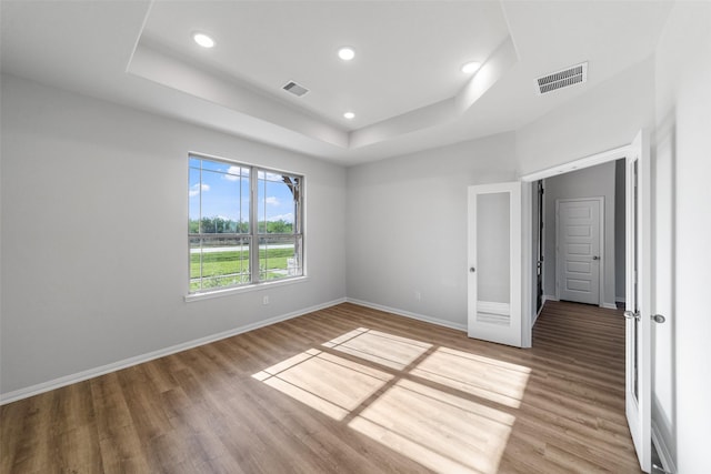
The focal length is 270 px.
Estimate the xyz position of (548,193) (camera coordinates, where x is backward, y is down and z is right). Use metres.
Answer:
(-5.99, -0.94, 4.20)

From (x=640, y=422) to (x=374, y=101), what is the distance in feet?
11.8

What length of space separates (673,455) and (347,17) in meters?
3.48

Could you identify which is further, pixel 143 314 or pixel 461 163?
pixel 461 163

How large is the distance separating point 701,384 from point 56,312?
456 centimetres

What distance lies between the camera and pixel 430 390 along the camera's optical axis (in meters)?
2.52

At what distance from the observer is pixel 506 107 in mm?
2908

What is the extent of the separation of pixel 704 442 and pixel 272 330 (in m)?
3.99

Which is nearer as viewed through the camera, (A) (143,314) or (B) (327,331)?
(A) (143,314)

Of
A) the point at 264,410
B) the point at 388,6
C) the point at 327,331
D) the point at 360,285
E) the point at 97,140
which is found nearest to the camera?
the point at 388,6

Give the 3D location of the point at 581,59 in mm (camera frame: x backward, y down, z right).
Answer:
(-2102, -1359, 1729)

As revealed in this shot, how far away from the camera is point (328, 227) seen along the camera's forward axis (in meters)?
5.27

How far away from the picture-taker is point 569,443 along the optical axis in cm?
187

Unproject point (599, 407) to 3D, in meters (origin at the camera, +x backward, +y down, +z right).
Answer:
(-2.23, 1.39, 1.98)

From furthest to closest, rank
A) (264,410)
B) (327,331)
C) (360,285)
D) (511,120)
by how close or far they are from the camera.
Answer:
1. (360,285)
2. (327,331)
3. (511,120)
4. (264,410)

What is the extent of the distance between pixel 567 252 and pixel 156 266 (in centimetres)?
718

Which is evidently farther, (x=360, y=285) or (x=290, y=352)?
(x=360, y=285)

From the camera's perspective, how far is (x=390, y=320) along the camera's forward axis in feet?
14.9

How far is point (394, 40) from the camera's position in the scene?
2256 mm

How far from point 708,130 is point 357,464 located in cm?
251

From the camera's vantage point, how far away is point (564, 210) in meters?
5.75

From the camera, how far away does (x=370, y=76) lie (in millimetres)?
2791

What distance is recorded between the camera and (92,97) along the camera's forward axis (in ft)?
8.94
